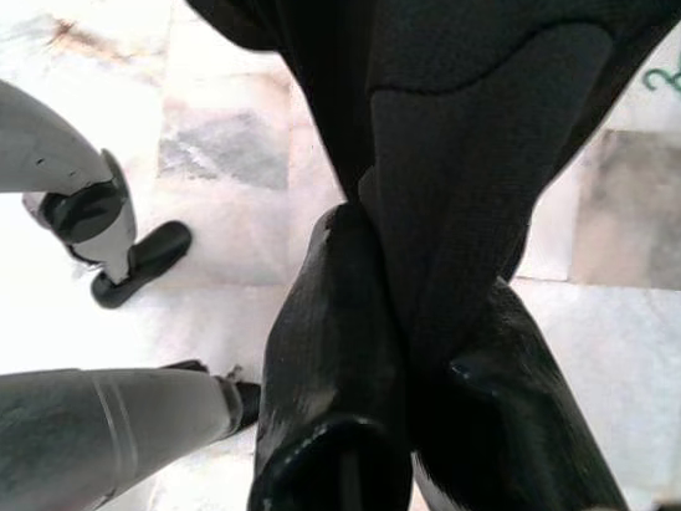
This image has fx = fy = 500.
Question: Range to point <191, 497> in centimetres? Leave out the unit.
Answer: 79.1

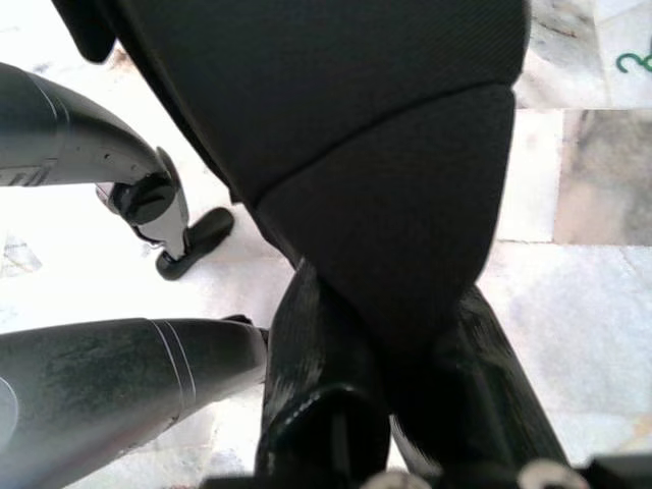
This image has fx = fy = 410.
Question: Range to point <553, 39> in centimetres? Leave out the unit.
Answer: 96.8

